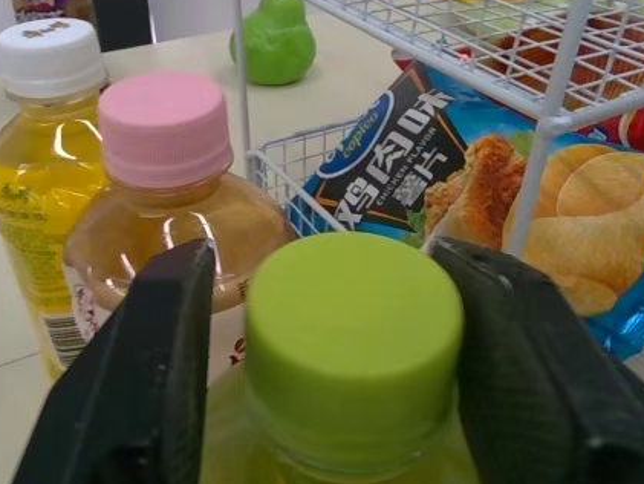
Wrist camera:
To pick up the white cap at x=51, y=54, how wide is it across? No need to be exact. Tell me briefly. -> Something like 29 mm.
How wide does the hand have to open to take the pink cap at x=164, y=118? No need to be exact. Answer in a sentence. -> I'd say 28 mm.
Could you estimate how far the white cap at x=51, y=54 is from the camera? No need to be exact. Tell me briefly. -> Depth: 173 mm.
